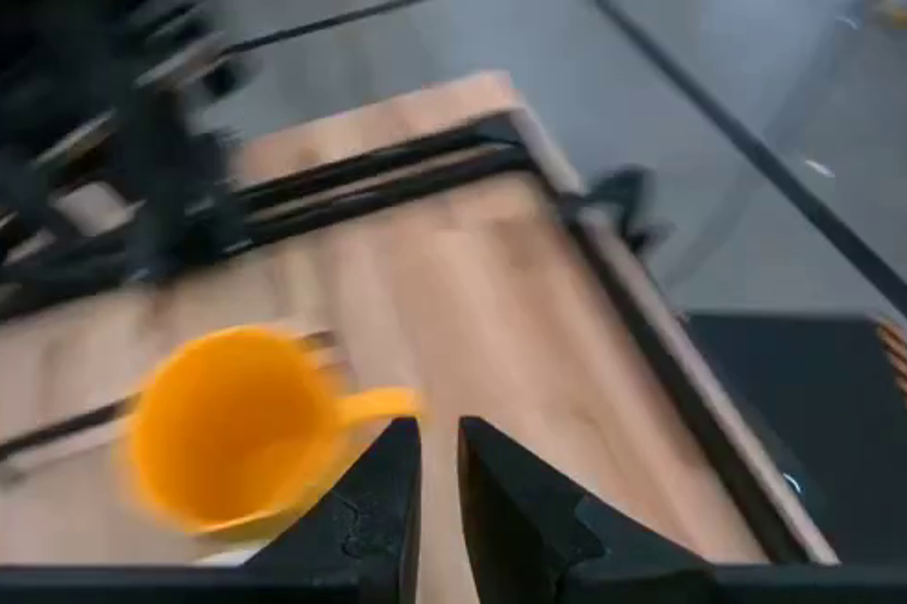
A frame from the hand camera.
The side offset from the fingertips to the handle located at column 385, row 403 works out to 1.2 cm to the left.
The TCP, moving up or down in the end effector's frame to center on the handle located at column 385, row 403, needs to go 6.4 cm down.
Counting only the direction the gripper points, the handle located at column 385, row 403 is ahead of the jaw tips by 14.2 cm.
